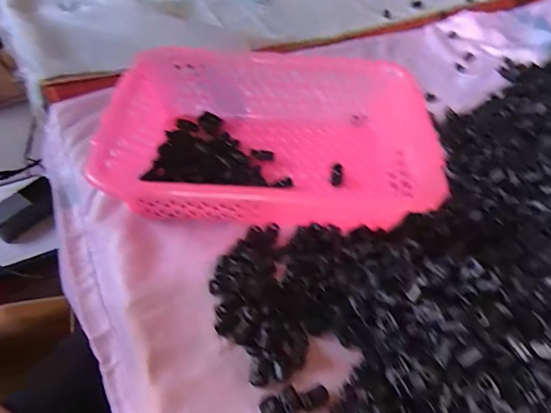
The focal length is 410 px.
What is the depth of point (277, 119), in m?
0.39
